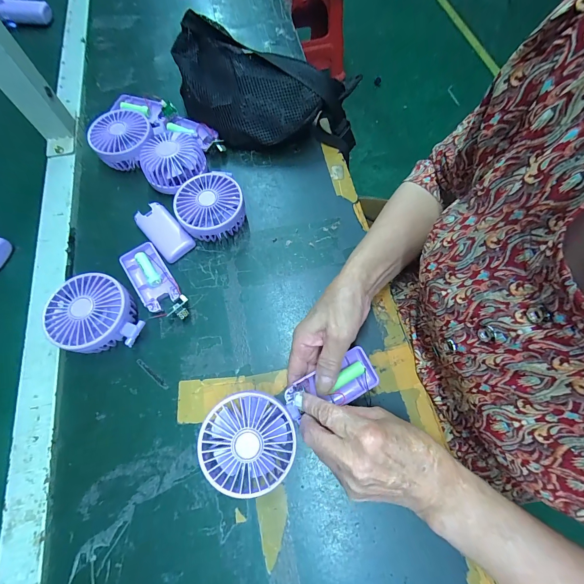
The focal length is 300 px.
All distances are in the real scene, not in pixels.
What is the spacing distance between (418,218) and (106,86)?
1.899ft

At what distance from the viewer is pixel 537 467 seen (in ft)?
0.66

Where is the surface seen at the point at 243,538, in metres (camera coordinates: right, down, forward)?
(-0.046, 0.231, 0.277)

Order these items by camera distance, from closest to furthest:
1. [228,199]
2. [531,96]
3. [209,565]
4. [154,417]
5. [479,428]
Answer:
1. [531,96]
2. [479,428]
3. [209,565]
4. [154,417]
5. [228,199]

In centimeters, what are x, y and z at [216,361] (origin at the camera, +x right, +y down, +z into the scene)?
(-8.7, 7.9, 33.9)

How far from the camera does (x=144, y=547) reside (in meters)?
0.28

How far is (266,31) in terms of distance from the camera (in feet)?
1.89

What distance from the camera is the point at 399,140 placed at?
1.55 metres

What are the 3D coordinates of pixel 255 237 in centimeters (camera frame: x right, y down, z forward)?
(-4.9, -7.4, 39.9)

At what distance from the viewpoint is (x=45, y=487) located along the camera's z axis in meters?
0.29

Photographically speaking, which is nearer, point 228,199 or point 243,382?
point 243,382

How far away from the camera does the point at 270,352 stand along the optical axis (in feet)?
1.12

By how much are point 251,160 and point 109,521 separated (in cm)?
47.0

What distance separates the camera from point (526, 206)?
200 millimetres

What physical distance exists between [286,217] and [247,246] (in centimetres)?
7.0

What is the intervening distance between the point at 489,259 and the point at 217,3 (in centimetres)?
77.6

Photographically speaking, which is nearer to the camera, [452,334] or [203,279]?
[452,334]

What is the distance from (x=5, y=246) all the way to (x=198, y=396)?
330 millimetres

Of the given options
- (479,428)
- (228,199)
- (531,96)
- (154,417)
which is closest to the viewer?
(531,96)

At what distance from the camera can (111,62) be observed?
54.4 cm

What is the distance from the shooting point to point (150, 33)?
577mm

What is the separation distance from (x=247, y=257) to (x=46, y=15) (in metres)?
0.73

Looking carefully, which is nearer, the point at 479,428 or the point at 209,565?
the point at 479,428
